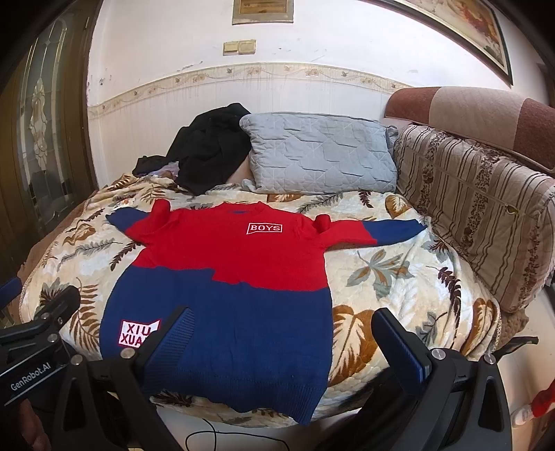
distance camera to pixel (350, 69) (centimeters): 80.1
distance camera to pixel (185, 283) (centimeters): 34.3
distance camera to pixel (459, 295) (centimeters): 30.9
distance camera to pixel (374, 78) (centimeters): 81.6
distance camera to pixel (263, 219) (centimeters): 56.6
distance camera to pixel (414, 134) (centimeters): 61.6
